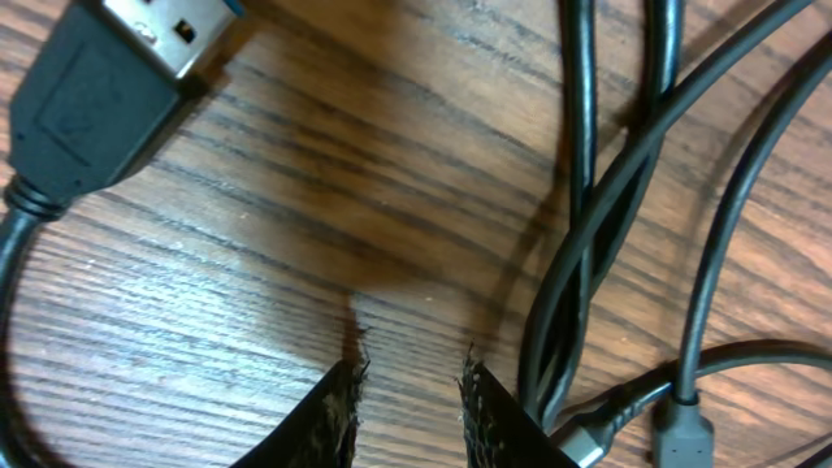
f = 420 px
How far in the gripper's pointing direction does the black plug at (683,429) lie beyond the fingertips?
0.6 centimeters
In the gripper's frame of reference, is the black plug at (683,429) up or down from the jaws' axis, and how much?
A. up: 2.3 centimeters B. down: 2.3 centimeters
B
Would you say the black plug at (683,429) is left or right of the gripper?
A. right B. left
A
